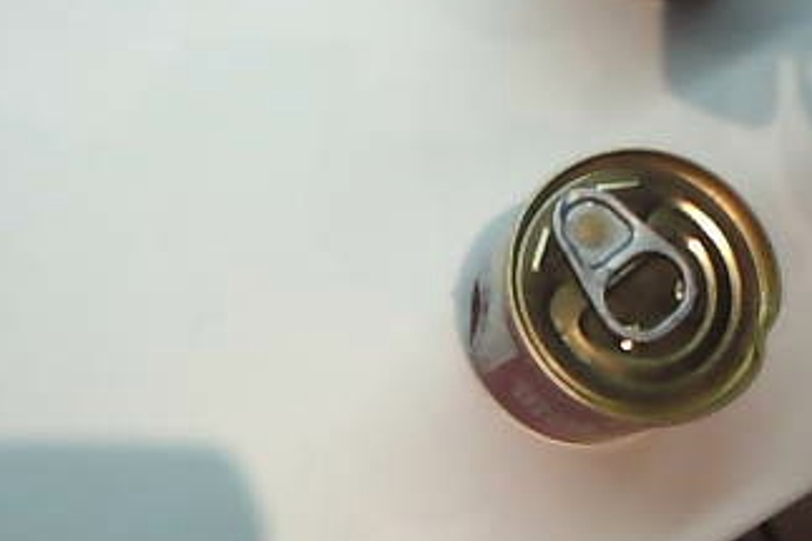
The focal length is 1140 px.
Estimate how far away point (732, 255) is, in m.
0.220
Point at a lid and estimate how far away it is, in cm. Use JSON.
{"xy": [642, 262], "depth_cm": 21.9}
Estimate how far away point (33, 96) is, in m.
0.246
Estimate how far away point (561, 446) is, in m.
0.245
